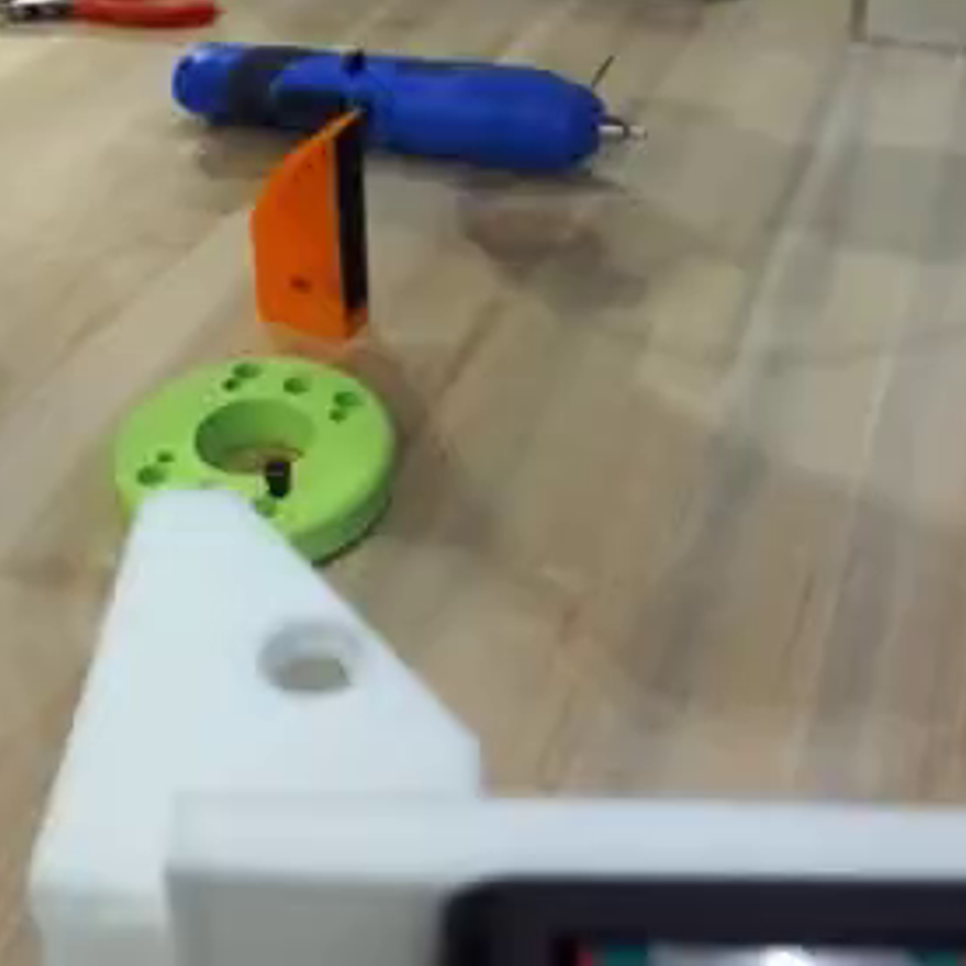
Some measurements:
What's the grasp width for the blue screwdriver?
(A) 4.3 cm
(B) 2.9 cm
(A) 4.3 cm
What is the length of the blue screwdriver at its widest or tallest, whichever is longer?
(A) 10.9 cm
(B) 2.9 cm
(C) 21.0 cm
(D) 5.6 cm
(C) 21.0 cm
Camera distance of the blue screwdriver?
(A) 56.9 cm
(B) 5.5 cm
(C) 12.0 cm
(D) 26.1 cm
(A) 56.9 cm
